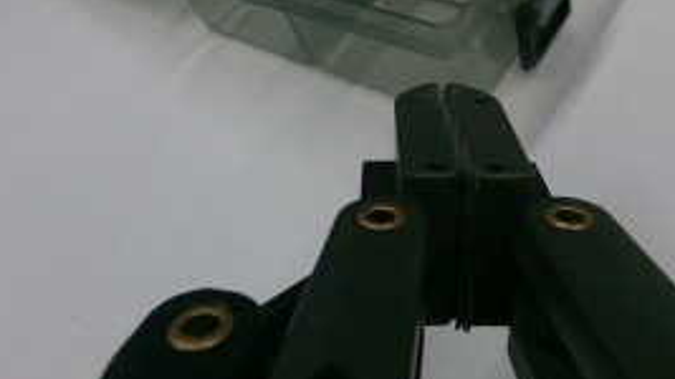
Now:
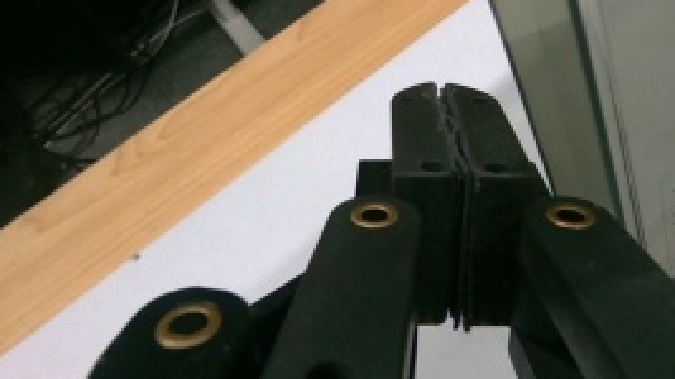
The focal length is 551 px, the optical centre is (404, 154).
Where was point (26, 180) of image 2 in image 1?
out of view
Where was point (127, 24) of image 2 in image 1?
out of view
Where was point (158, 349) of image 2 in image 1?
on the gripper
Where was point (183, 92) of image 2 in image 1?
out of view
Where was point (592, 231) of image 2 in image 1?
on the gripper
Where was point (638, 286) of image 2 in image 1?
on the gripper
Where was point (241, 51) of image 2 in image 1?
hidden
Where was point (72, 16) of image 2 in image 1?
out of view
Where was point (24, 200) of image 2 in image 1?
out of view
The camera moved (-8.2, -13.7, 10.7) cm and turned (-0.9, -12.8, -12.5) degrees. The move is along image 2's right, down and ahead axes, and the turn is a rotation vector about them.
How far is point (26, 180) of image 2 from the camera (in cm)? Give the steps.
Same point in image 1: out of view, so can't triangulate
Depth ~ 119.9 cm
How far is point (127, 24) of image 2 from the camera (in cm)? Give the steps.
Same point in image 1: out of view, so can't triangulate
Depth ~ 161.8 cm
